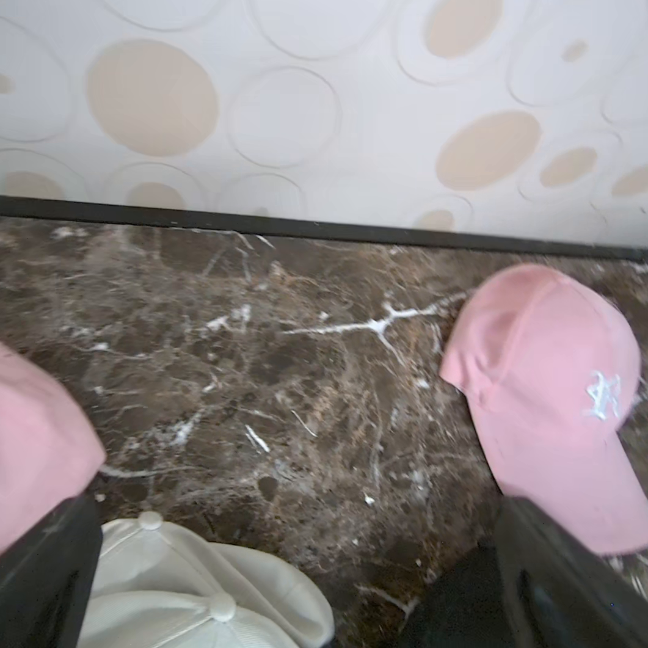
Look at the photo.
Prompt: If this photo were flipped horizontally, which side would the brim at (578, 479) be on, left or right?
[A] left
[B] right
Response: [A]

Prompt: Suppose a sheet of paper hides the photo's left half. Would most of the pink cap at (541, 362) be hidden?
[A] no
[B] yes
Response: [A]

